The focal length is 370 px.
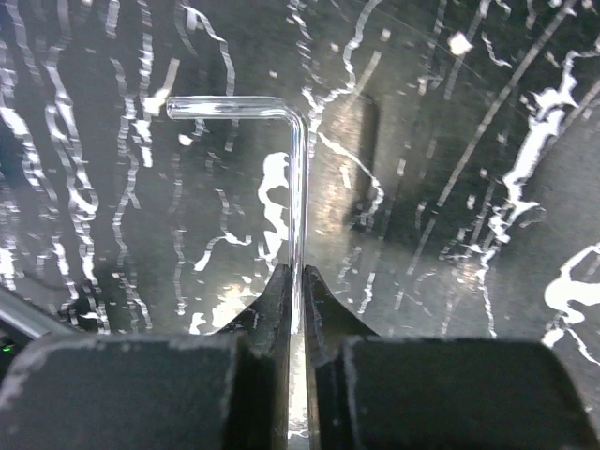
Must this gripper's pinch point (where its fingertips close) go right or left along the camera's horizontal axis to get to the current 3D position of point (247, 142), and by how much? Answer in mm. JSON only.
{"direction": "left", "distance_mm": 25}

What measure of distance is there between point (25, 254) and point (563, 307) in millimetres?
388

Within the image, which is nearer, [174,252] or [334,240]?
[334,240]

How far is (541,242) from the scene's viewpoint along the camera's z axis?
0.446 ft

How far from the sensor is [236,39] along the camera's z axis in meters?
0.162

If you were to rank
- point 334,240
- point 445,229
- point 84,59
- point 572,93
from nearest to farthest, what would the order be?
1. point 572,93
2. point 445,229
3. point 334,240
4. point 84,59

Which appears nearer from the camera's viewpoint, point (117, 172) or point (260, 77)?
point (260, 77)

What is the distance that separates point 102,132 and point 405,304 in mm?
200

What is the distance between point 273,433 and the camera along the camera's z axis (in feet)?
0.231

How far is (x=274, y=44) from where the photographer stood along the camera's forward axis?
0.155 meters

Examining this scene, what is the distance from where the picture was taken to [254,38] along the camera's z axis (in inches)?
6.22

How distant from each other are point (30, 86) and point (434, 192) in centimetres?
25.9

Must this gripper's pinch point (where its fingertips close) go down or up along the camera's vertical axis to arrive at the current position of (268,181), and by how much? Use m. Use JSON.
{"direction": "up", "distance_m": 0.043}

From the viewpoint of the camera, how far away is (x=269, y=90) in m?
0.163

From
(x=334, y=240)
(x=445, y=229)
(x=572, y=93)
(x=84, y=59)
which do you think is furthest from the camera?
(x=84, y=59)

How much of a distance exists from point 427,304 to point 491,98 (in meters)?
0.089

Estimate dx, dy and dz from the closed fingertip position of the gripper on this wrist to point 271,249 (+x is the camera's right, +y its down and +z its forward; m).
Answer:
(-0.015, -0.008, 0.045)

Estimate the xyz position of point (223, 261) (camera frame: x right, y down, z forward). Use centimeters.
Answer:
(-4.6, 1.9, 21.3)

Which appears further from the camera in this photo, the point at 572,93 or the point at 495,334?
the point at 495,334

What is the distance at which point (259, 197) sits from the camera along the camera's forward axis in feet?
0.610

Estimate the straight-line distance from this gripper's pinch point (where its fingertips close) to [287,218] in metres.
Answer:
0.042

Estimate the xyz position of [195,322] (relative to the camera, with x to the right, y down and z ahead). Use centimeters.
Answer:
(-7.2, 6.2, 24.5)

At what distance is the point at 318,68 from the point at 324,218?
0.214 ft

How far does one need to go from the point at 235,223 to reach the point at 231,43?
0.088 metres

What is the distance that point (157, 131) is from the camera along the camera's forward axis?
7.92 inches

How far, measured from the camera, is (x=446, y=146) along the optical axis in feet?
0.457

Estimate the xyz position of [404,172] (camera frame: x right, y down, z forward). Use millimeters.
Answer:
(41, -23, 150)
